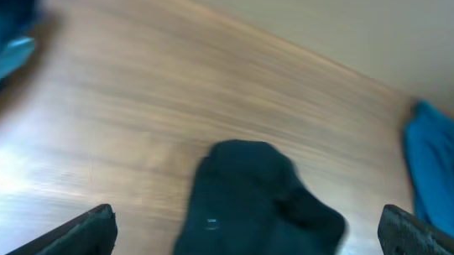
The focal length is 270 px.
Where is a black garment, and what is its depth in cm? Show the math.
Pixel: (261, 229)
Opposite edges: (191, 195), (339, 238)
Apparent span = sqrt((339 - 191)**2 + (238 - 195)**2) = 154 px
Real span ~ 19.5 cm
Distance from the camera = focal length * real span / apparent span = 270 * 19.5 / 154 = 34.2 cm
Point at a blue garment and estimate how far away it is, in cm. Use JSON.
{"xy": [451, 205], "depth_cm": 56.2}
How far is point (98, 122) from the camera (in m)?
0.35
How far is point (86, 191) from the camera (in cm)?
31.1
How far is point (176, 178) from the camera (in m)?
0.36
